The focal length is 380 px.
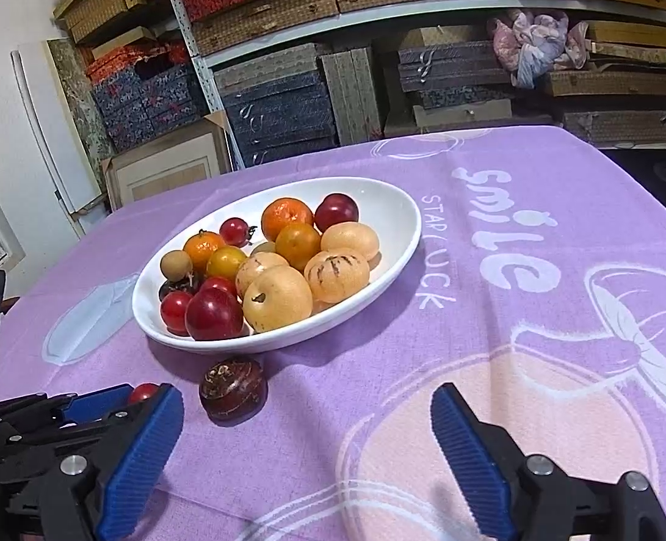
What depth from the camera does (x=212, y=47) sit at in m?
1.140

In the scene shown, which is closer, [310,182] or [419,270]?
[419,270]

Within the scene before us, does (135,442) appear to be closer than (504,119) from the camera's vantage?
Yes

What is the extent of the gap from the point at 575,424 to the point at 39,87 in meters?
1.826

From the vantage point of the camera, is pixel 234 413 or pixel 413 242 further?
pixel 413 242

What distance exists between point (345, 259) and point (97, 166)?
5.448ft

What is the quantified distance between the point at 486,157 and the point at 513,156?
3.8 centimetres

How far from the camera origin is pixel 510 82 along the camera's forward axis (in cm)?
103.7

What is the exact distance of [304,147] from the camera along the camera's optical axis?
1.356 m

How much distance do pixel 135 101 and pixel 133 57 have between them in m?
0.229

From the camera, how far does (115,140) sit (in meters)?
1.464

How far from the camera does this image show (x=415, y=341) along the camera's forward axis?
228 mm

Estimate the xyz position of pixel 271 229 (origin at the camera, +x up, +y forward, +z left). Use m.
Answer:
(0.036, 0.322, 0.053)

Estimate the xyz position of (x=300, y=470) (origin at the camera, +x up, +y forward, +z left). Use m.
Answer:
(-0.101, 0.170, 0.016)

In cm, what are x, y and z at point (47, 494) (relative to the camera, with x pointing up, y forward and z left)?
(-4.6, 5.0, 5.8)

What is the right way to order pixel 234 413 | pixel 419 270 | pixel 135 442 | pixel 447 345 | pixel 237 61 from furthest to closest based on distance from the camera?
pixel 237 61 → pixel 419 270 → pixel 447 345 → pixel 234 413 → pixel 135 442

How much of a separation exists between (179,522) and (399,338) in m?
0.171

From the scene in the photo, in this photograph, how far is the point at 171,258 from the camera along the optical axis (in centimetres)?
28.8

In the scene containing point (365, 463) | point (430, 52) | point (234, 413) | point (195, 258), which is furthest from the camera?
point (430, 52)

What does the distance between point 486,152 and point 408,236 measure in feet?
0.981

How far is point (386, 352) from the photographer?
22.7 cm

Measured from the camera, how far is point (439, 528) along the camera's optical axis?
0.127 m

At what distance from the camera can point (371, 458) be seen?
0.527 ft
